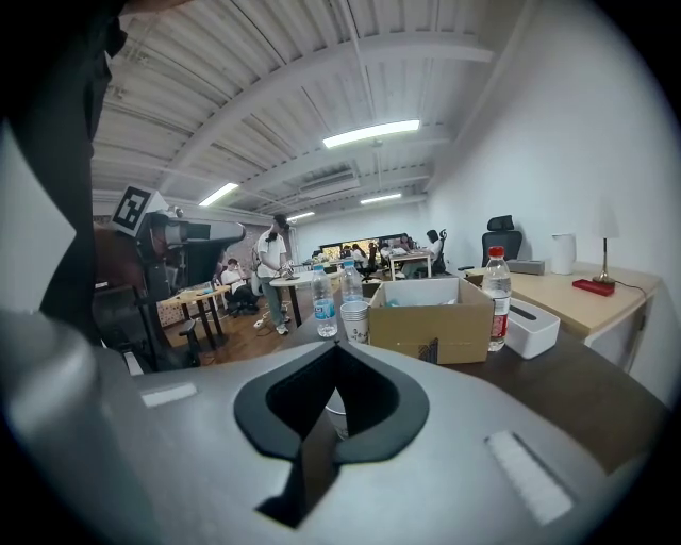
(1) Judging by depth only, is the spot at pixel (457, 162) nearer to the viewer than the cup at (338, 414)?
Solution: No.
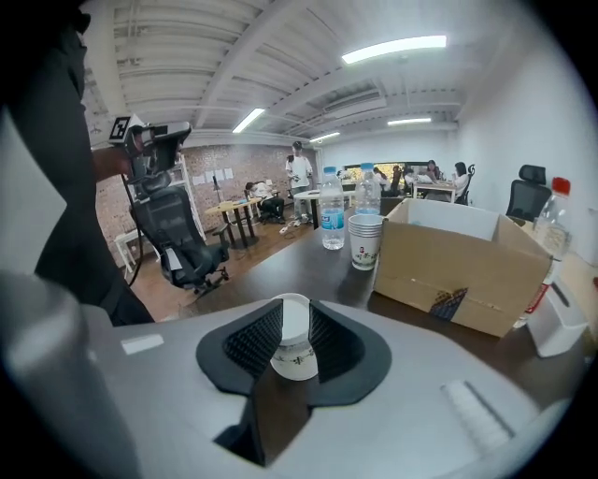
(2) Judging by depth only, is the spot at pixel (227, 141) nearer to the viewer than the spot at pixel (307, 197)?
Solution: No.
